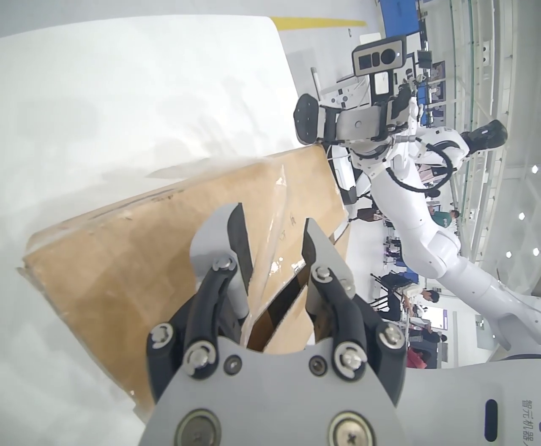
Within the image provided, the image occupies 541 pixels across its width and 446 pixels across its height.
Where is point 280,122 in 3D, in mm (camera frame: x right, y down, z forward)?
(12, -245, 485)

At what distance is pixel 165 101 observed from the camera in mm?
271

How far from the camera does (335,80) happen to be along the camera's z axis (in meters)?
2.511

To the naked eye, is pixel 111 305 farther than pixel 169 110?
No

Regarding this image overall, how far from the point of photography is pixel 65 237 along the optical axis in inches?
3.15

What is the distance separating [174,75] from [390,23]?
8300 mm

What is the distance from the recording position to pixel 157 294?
0.103 m

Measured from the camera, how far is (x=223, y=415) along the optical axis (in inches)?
1.95

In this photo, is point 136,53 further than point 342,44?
No

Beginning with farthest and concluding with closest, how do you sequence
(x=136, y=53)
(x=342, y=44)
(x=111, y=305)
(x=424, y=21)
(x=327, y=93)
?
(x=424, y=21)
(x=342, y=44)
(x=327, y=93)
(x=136, y=53)
(x=111, y=305)

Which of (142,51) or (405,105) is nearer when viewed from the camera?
(405,105)

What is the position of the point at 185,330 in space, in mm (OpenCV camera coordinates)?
(-32, 38, 69)

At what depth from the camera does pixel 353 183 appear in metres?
1.982

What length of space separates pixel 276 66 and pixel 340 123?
331mm

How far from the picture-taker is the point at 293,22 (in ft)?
5.886

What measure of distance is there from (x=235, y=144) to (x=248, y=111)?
3.28 inches

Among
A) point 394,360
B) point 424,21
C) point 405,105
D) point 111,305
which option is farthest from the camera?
point 424,21

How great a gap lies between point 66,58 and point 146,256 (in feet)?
0.839

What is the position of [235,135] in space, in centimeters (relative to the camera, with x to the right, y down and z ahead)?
(-7.5, -16.4, 37.4)

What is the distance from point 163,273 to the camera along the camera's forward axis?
0.106 metres

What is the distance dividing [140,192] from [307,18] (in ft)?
9.238

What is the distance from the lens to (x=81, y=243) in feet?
0.272

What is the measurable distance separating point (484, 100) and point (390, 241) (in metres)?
4.553
